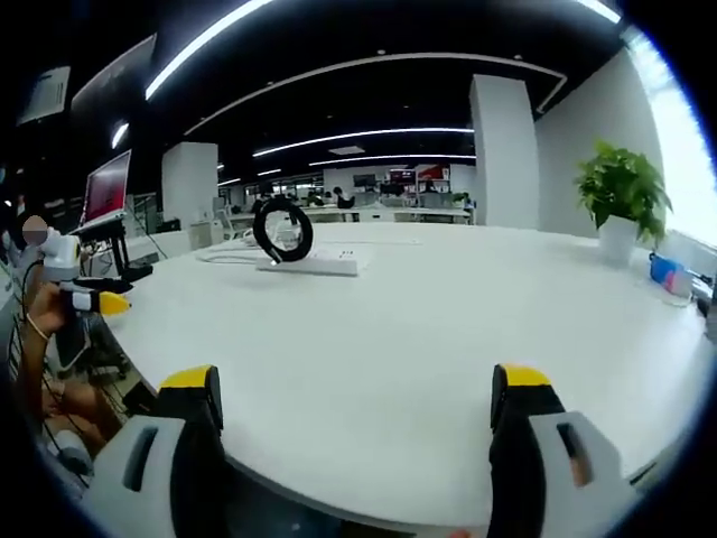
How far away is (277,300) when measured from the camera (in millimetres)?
276

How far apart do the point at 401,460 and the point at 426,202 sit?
357.0 cm

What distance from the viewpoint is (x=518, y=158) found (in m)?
2.15

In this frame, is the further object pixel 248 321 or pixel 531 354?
pixel 248 321

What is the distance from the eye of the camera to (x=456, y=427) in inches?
3.78

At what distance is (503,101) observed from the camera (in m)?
2.04

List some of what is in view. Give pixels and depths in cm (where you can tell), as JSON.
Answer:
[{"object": "desk", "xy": [426, 336], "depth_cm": 19.0}, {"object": "monitor", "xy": [109, 184]}]

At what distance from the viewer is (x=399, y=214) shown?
2.65 m

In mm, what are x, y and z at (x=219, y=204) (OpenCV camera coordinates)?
(-2402, -1099, 3485)

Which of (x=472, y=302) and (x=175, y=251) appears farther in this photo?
(x=175, y=251)

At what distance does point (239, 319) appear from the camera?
22.8 cm

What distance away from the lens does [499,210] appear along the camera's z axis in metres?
2.36

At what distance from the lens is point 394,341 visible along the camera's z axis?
187 millimetres

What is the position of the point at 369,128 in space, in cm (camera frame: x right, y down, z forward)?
(23.5, -284.2, 420.5)

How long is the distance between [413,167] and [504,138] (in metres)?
3.11

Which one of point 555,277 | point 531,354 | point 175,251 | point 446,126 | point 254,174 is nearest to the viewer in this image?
point 531,354

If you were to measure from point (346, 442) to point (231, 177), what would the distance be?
6.33 metres

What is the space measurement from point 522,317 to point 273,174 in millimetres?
5982
